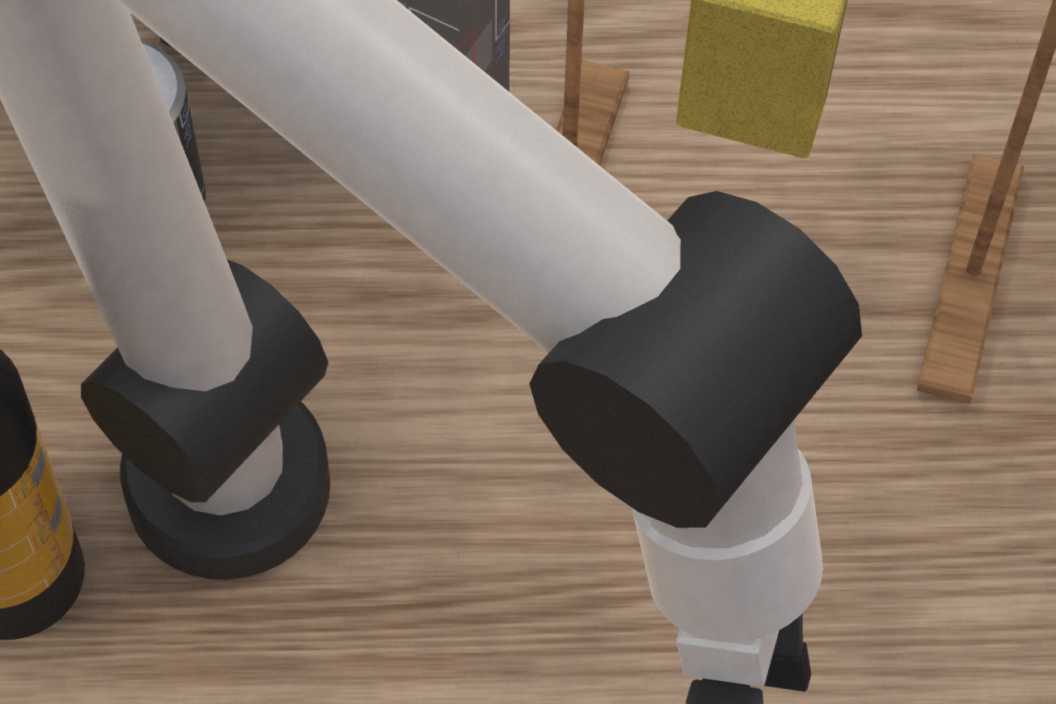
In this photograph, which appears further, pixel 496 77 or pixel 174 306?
pixel 496 77

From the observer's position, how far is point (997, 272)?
1333 millimetres

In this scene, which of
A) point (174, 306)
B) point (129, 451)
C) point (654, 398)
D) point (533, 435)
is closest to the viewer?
point (654, 398)

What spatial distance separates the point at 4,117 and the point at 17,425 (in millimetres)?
364

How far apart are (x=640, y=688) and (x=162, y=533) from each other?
0.851ft

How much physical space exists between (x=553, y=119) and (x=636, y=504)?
56.9 centimetres

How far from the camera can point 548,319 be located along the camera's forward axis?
2.726 ft

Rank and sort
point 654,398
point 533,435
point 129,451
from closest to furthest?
point 654,398 → point 129,451 → point 533,435

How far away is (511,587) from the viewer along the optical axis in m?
1.25

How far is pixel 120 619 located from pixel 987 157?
22.02 inches

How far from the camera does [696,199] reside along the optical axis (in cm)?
85.7

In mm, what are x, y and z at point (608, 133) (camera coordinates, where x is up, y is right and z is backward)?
(127, 47, -1380)

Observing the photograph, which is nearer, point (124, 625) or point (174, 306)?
point (174, 306)

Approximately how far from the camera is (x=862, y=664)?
1226mm

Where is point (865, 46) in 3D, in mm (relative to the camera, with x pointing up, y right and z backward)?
(184, 204, -1426)

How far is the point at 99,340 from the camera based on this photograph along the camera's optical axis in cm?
131.8

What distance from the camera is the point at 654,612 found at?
1.24 metres

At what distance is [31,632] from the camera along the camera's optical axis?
1.23m

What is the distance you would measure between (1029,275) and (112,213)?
569 millimetres

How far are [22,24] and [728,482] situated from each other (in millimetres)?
337

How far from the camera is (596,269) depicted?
0.82m

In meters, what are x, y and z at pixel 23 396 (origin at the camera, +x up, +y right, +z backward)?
(-0.021, -0.232, -1.087)

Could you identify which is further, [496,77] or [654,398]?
[496,77]
